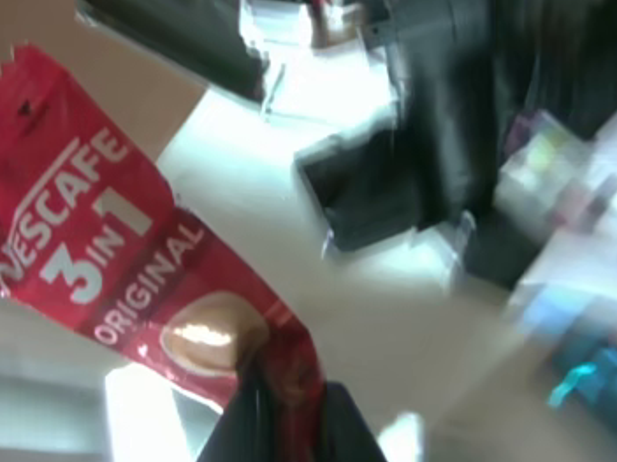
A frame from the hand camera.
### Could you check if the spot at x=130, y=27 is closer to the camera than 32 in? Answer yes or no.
yes

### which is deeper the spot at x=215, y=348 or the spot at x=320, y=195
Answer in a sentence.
That would be the spot at x=320, y=195.

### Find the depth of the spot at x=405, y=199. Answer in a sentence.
Its depth is about 13.3 in.

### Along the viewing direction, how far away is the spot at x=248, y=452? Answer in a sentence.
That's 2.7 in.

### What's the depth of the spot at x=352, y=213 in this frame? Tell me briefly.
Somewhere near 13.0 in.

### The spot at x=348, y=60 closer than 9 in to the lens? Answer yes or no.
no

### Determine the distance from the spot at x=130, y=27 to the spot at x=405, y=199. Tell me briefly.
approx 8.5 in

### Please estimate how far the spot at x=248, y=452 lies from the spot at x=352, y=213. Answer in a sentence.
My estimate is 10.5 in.

